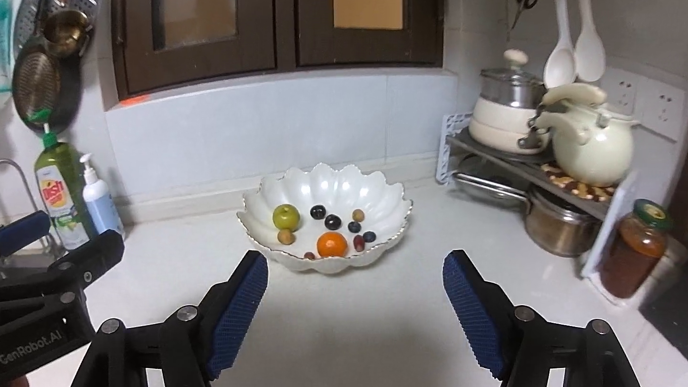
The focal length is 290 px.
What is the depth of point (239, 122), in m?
0.53
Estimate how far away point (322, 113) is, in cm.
57.5
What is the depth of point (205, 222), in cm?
52.9
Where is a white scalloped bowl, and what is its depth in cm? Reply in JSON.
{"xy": [344, 190], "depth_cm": 58.4}
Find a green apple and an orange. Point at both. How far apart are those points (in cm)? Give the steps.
Green apple: at (286, 216), depth ≈ 47.7 cm
Orange: at (331, 244), depth ≈ 41.7 cm
Difference across the image ≈ 8.7 cm
Depth difference = 47.7 - 41.7 = 6.0 cm
Straight-line distance = √(difference across the image² + depth difference²) = √(8.7² + 6.0²) = 10.6 cm
